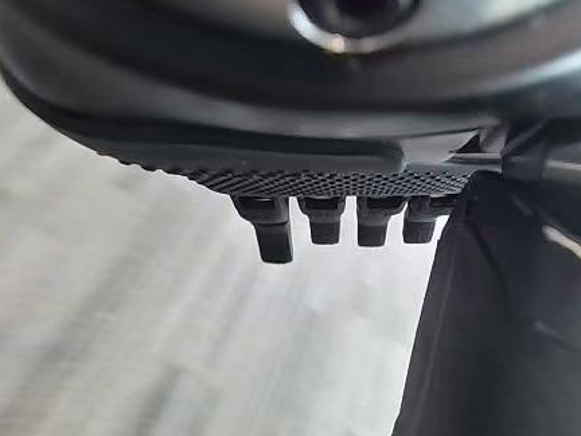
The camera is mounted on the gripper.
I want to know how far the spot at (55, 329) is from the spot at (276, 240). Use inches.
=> 21.5 in
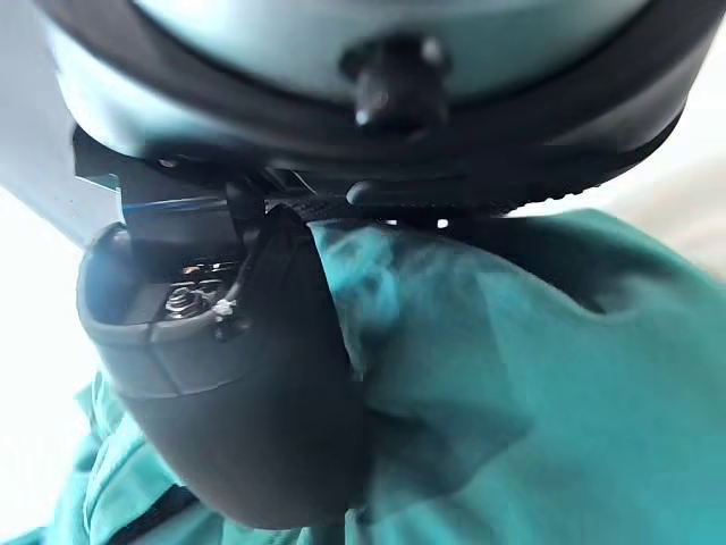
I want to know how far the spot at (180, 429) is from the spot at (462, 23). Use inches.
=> 2.7 in
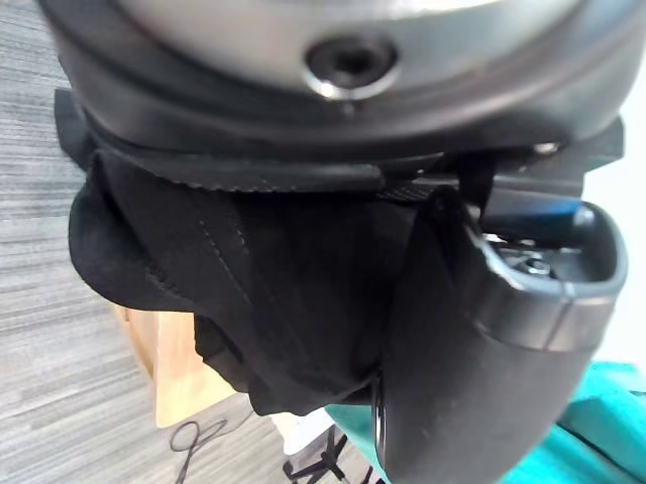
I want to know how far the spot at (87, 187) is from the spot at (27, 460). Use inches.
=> 44.9 in
